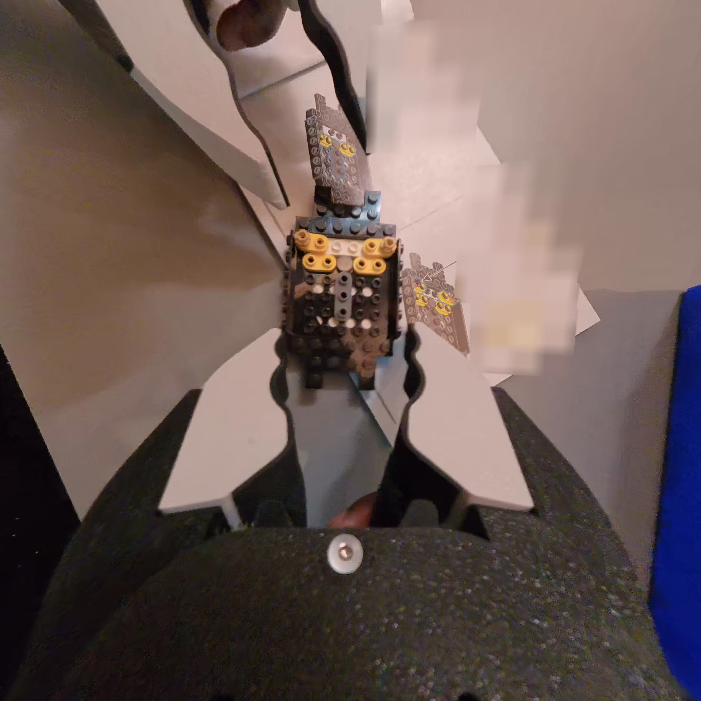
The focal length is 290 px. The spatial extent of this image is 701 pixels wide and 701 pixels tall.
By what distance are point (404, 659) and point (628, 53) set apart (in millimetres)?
296

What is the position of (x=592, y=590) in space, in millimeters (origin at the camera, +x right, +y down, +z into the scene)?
(40, 39, 48)

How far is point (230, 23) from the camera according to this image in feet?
0.396

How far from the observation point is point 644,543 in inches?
5.94

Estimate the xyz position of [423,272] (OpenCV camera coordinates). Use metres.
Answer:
(0.038, -0.040, 0.152)

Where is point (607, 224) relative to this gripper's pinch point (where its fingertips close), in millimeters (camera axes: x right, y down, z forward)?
(144, -60, 20)

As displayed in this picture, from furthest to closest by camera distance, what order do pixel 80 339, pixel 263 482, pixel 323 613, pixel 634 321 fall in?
pixel 634 321 > pixel 80 339 > pixel 263 482 > pixel 323 613

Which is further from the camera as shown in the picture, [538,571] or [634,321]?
[634,321]

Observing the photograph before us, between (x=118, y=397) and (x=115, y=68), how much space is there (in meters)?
0.166

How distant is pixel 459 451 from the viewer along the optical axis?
0.071 m

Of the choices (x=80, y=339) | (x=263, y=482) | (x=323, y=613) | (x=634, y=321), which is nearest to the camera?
(x=323, y=613)

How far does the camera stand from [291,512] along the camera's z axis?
0.138m

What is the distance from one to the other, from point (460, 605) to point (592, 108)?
24.8 centimetres

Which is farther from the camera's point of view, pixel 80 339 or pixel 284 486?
pixel 80 339

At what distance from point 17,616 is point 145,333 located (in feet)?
0.453

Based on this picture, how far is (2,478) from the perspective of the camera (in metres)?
0.132

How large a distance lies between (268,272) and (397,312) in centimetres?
6.8

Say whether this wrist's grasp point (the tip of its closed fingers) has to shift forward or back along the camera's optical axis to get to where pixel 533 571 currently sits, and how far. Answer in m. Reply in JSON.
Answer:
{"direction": "back", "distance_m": 0.096}

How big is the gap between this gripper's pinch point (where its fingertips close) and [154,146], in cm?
13.5

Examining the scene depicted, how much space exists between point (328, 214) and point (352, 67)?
0.182ft

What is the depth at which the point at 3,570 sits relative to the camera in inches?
5.09

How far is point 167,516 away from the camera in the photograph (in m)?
0.059

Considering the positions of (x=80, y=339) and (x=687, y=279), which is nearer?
(x=80, y=339)

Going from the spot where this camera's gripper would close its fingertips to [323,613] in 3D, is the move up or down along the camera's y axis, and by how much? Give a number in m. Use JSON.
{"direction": "down", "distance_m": 0.048}

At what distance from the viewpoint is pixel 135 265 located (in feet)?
0.470

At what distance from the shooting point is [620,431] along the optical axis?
15.5 centimetres

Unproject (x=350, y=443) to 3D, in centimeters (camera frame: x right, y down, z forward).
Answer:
(0.0, 4.6, 14.5)
